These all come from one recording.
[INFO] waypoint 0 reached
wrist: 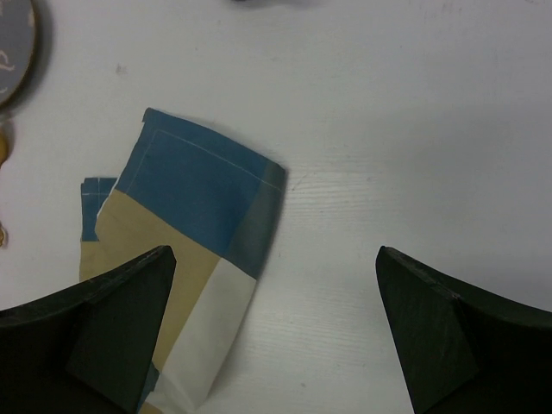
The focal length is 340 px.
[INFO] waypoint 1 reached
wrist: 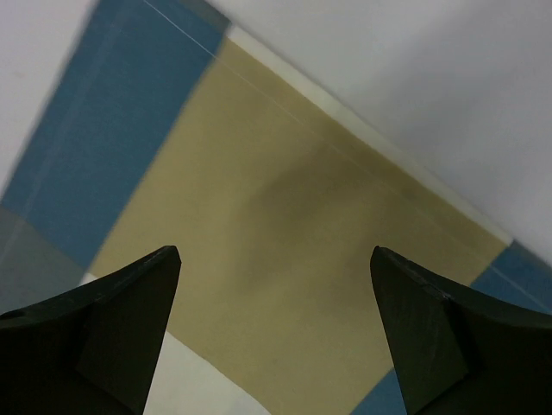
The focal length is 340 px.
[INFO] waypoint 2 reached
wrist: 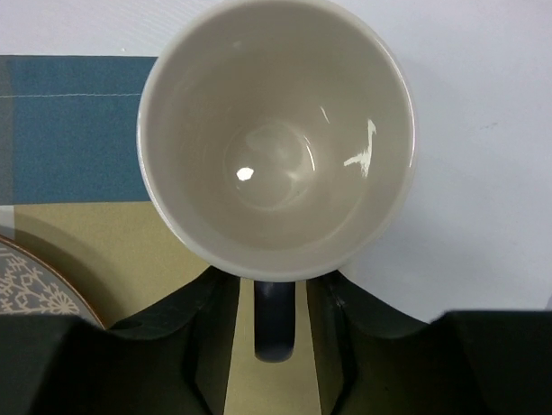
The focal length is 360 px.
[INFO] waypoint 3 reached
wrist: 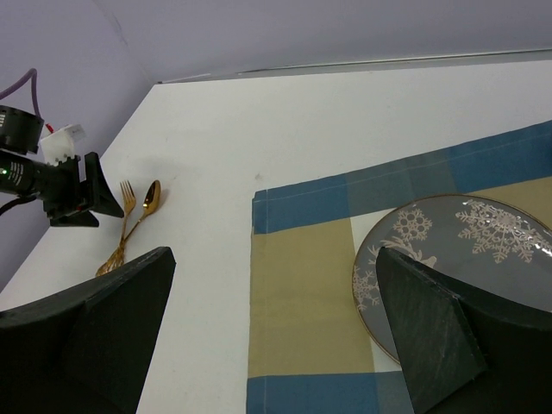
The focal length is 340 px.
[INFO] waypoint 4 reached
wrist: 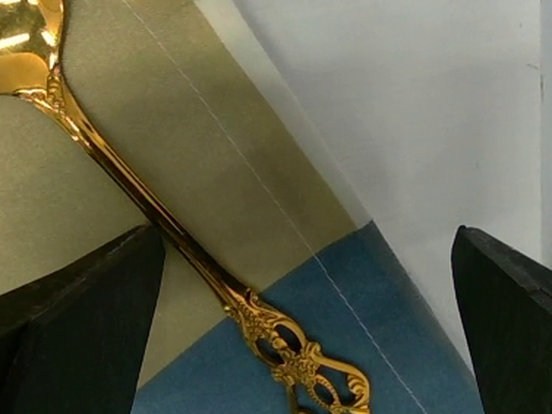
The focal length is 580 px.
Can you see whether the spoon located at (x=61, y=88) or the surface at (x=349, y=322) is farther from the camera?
Between the surface at (x=349, y=322) and the spoon located at (x=61, y=88), the one that lies farther from the camera is the surface at (x=349, y=322).
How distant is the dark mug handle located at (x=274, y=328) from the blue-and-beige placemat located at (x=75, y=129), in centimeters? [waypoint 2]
Going straight from the blue-and-beige placemat located at (x=75, y=129) to the dark mug handle located at (x=274, y=328) covers 15.5 cm.
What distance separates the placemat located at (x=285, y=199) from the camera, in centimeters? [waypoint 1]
The depth at the placemat located at (x=285, y=199) is 20.0 cm.
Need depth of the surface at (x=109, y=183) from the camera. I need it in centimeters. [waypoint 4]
From the lens, the surface at (x=109, y=183) is about 14.3 cm away.
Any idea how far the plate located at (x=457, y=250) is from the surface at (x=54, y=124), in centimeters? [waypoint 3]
The distance separating the plate located at (x=457, y=250) and the surface at (x=54, y=124) is roughly 84.0 cm.
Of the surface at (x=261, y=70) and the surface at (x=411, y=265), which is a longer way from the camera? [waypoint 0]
Between the surface at (x=261, y=70) and the surface at (x=411, y=265), the more distant from the lens is the surface at (x=261, y=70).
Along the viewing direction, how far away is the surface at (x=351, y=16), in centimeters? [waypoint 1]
The depth at the surface at (x=351, y=16) is 18.0 cm.
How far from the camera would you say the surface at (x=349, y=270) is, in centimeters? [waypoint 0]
The depth of the surface at (x=349, y=270) is 32.1 cm.
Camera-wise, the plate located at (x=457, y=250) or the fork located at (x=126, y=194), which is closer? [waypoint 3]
Of the two, the plate located at (x=457, y=250) and the fork located at (x=126, y=194), the one nearest the camera is the plate.
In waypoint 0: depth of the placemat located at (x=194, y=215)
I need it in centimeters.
The depth at the placemat located at (x=194, y=215) is 34.3 cm.
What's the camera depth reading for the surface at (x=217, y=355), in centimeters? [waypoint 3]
The surface at (x=217, y=355) lies at roughly 43.0 cm from the camera.
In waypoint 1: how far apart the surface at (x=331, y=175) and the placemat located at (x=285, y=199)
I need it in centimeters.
The real-world distance between the surface at (x=331, y=175) and the placemat located at (x=285, y=199) is approximately 3.0 cm.
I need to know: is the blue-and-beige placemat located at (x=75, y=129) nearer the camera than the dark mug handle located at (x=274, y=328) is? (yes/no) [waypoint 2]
No
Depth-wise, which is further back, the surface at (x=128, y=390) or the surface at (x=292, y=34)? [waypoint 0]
Ranking the surface at (x=128, y=390) and the surface at (x=292, y=34) by depth, the farther comes out as the surface at (x=292, y=34).
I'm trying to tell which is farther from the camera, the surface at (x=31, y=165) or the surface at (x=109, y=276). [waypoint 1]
Of the surface at (x=31, y=165) and the surface at (x=109, y=276), the camera is farther from the surface at (x=31, y=165).
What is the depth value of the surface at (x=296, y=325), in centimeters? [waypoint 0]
The surface at (x=296, y=325) lies at roughly 33.4 cm from the camera.
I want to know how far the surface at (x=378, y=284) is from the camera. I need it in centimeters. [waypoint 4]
The surface at (x=378, y=284) lies at roughly 17.0 cm from the camera.
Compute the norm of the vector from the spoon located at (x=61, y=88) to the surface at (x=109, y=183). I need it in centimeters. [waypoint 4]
The Euclidean distance from the spoon located at (x=61, y=88) to the surface at (x=109, y=183) measures 2.5 cm.
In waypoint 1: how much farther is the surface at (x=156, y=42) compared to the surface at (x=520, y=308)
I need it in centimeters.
Relative to the camera, the surface at (x=156, y=42) is deeper than the surface at (x=520, y=308) by 11.6 cm.
